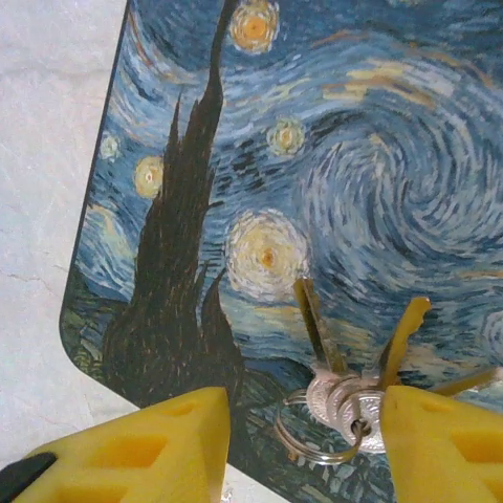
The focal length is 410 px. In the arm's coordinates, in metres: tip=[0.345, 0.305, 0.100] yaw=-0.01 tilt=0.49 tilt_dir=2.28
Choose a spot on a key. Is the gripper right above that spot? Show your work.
Key: pixel (359, 403)
Going straight down, the gripper lands at: (316, 394)
Error right in the image ≈ 0.011 m
Error up in the image ≈ 0.000 m
Image right, in the arm's axes = (cos(yaw), sin(yaw)) = (cos(-0.01), sin(-0.01)) = (1.000, -0.010)
Image up, in the arm's axes = (-sin(yaw), cos(yaw)) = (0.010, 1.000)
Move = error right × image right + error up × image up = 0.011 × (1.000, -0.010) + 0.000 × (0.010, 1.000) = (0.011, 0.000) m
Target = tip + move = (0.345, 0.305) + (0.011, 0.000) = (0.356, 0.305) m
Length of the move = √(0.011² + 0.000²) = 0.011 m
Lined up (within 0.02 m)? 0.011 < 0.02, so yes
